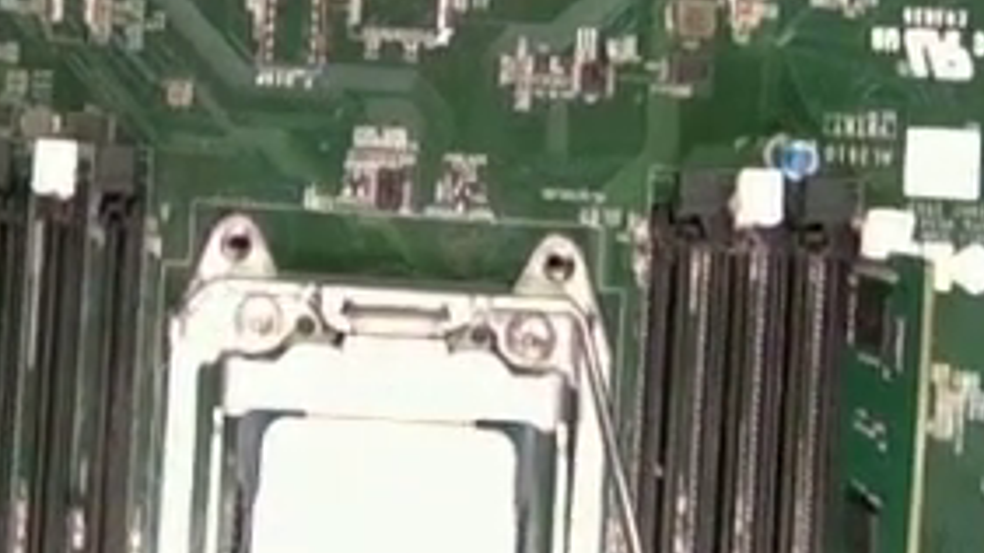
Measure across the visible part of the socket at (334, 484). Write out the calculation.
Physical size ≈ 8.0 cm
Opposite edges: (162, 484), (625, 484)
Apparent size = 625 - 162 = 463 px
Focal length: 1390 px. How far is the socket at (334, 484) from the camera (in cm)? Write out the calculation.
Depth = focal length × physical size / apparent size = 1390 × 8.0 / 463 = 24.0 cm
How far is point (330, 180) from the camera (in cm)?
24.3
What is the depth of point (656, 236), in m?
0.240
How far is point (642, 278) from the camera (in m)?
0.242
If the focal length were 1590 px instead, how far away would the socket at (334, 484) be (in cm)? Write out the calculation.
Depth = focal length × physical size / apparent size = 1590 × 8.0 / 463 = 27.5 cm
